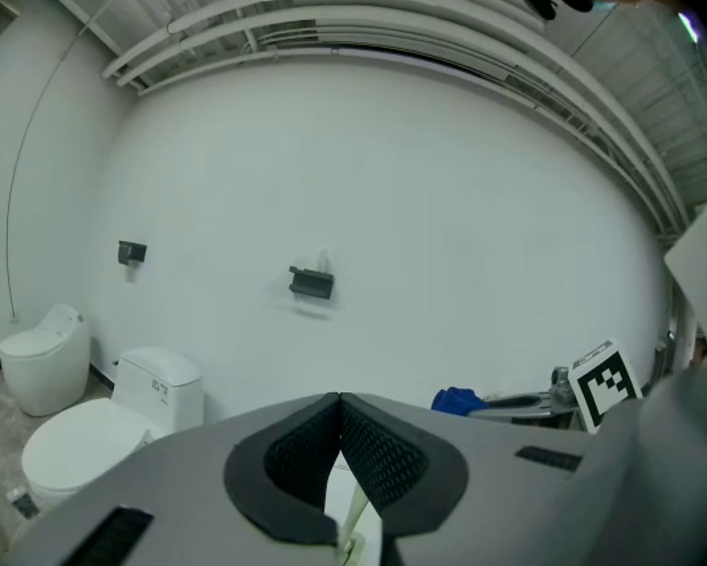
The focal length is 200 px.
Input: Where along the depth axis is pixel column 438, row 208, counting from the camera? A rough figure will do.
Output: I'd say 82 cm.
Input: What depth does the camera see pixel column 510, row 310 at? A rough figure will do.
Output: It's roughly 80 cm from the lens.
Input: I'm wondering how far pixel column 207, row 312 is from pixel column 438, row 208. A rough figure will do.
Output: Roughly 114 cm.
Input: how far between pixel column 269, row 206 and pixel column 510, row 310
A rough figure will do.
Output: Around 119 cm.
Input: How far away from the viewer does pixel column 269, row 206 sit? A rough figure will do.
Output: Pixel column 269, row 206 sits about 81 cm away.
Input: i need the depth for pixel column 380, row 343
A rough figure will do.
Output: It's roughly 79 cm from the lens.
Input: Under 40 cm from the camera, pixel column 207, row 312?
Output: nope
